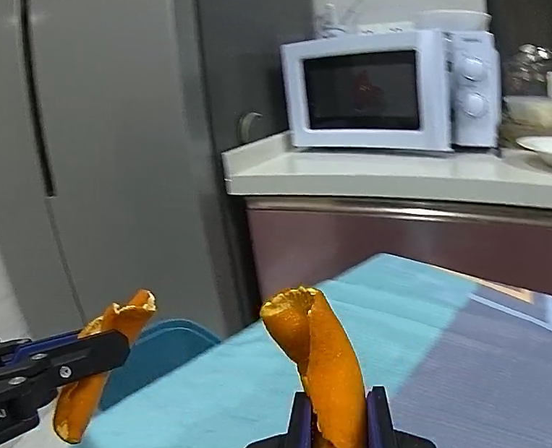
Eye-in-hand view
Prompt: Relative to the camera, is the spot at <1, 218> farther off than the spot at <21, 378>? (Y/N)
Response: Y.

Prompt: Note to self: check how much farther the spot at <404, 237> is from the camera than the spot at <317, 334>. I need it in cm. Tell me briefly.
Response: Around 61.4 centimeters deeper.

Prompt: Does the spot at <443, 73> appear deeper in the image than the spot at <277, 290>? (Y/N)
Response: N.

